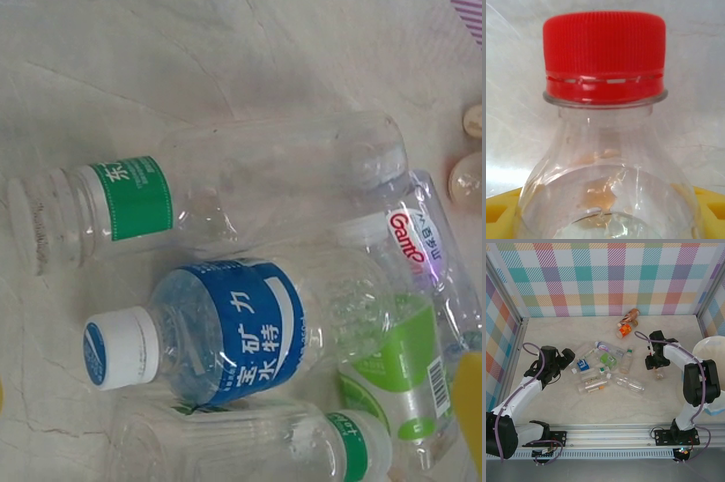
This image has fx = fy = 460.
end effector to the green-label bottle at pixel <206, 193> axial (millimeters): 108
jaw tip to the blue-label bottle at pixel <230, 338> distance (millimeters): 91
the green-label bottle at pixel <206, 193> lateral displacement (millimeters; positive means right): -7
